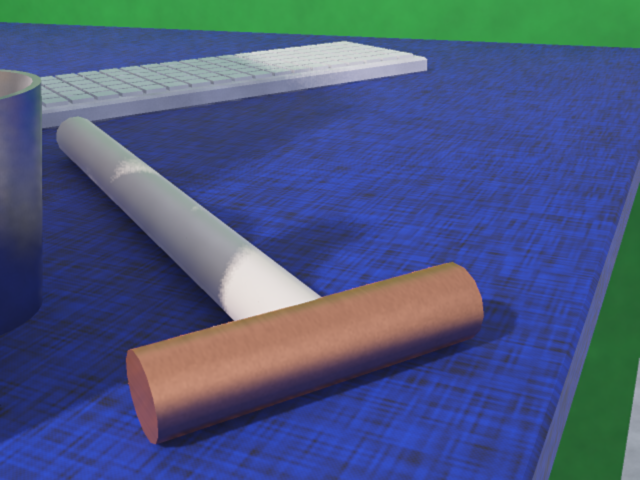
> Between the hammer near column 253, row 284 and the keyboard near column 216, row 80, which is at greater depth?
The farther one is the keyboard.
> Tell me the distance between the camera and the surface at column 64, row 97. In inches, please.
Estimated at 23.0 inches.
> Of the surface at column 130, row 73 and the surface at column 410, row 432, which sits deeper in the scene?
That would be the surface at column 130, row 73.
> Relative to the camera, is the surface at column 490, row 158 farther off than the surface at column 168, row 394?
yep
